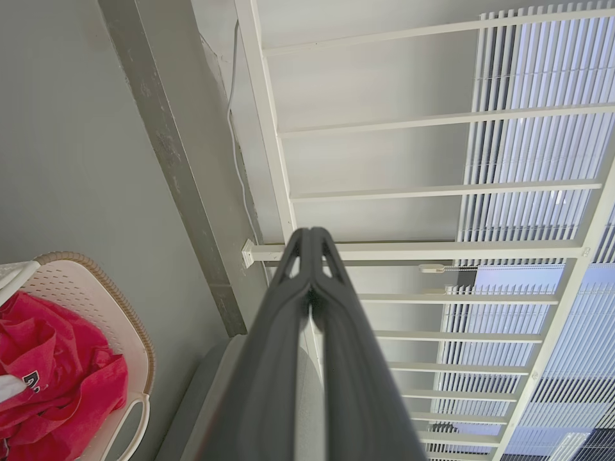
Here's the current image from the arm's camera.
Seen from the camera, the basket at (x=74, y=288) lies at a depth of 0.41 metres.
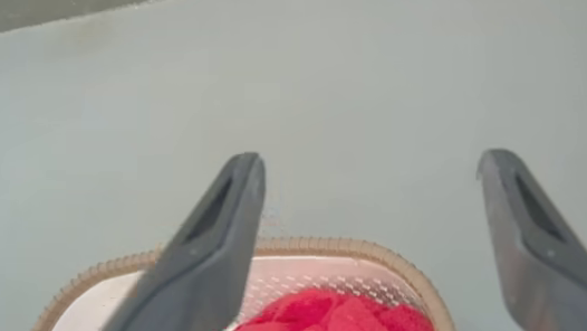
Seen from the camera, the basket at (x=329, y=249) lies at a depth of 0.32 metres.
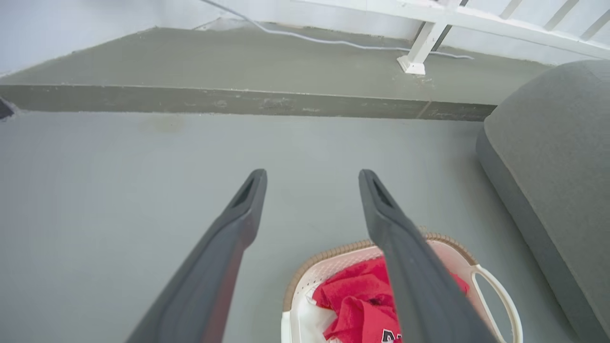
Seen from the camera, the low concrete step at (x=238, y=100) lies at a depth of 0.55 metres.
